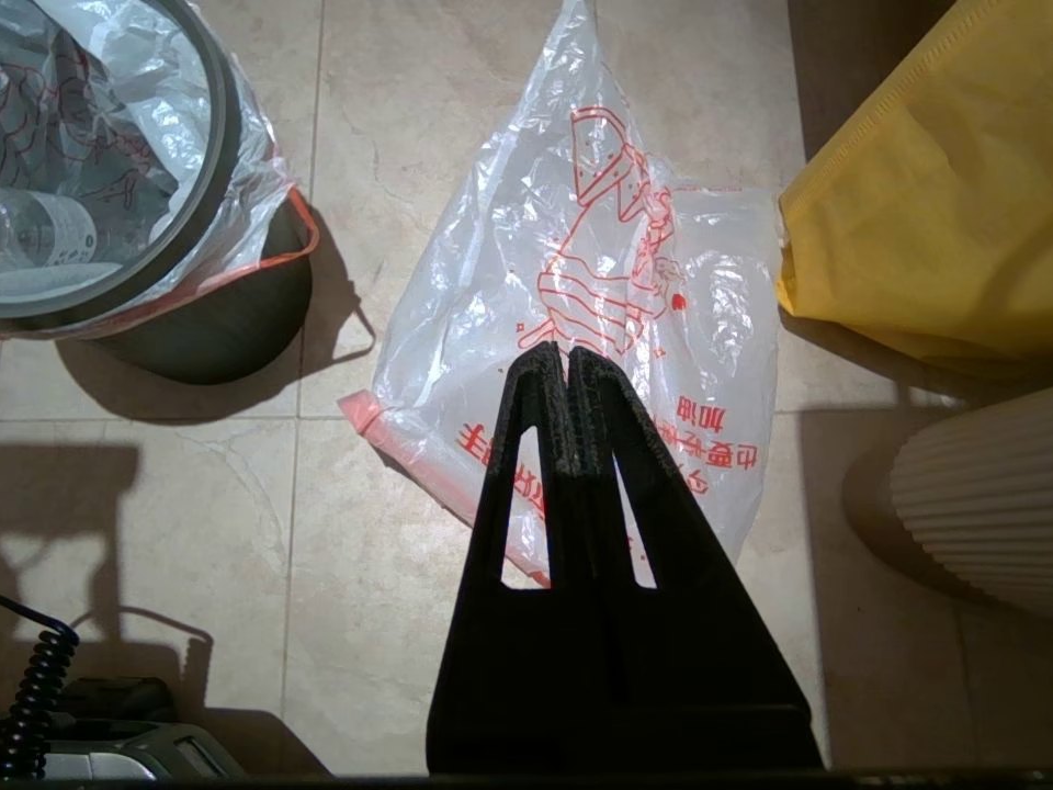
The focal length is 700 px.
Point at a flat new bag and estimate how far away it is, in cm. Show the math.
Pixel: (573, 252)
Edges: (442, 217), (775, 398)
Size in the image = sqrt((775 - 442)^2 + (398 - 217)^2) = 379 px
Real size ≈ 32.8 cm
Distance = focal length * real size / size in the image = 700 * 32.8 / 379 = 60.6 cm
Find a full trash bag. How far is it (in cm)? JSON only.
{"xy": [123, 67], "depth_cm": 48.6}
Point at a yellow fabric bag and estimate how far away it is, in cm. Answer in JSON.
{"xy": [988, 166], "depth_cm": 45.9}
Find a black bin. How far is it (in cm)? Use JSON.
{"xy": [222, 318], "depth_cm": 57.7}
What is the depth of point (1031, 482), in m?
0.425
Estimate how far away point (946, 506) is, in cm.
50.8
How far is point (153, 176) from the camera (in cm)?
58.0
